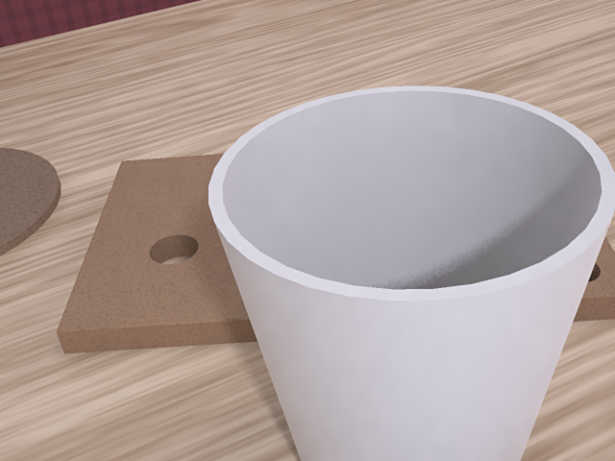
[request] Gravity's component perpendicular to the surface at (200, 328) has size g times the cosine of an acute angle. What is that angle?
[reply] 90°
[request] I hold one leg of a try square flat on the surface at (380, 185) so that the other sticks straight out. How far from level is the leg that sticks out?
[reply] 8°
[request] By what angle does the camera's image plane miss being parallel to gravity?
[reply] 35°
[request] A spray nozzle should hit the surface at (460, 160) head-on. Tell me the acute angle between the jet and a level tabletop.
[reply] 8°
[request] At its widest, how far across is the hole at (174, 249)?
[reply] 18 millimetres
